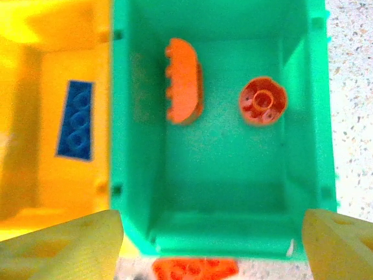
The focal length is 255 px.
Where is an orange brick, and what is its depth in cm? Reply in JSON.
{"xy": [195, 270], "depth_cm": 20.1}
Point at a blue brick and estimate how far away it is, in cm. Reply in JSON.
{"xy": [74, 119], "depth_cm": 20.5}
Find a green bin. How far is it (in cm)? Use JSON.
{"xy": [220, 165], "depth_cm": 21.0}
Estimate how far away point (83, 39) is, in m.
0.207
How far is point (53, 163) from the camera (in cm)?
22.8
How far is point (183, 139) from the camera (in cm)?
21.5
